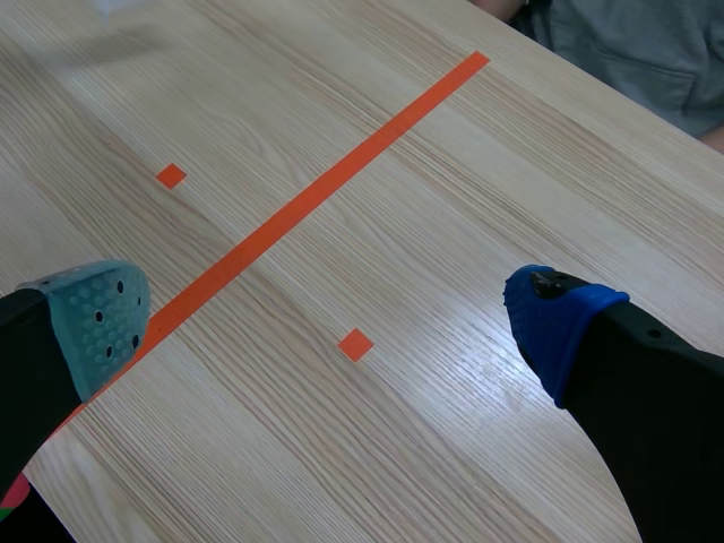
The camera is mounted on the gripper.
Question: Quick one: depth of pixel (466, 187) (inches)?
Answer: Approximately 16 in.

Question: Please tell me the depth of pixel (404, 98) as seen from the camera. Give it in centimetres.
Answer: Approximately 44 cm.

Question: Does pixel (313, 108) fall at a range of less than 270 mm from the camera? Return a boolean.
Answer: False

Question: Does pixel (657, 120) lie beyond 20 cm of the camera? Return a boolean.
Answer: True

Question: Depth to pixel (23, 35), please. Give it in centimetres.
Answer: Approximately 44 cm.

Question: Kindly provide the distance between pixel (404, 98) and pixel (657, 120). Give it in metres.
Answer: Approximately 0.26 m.

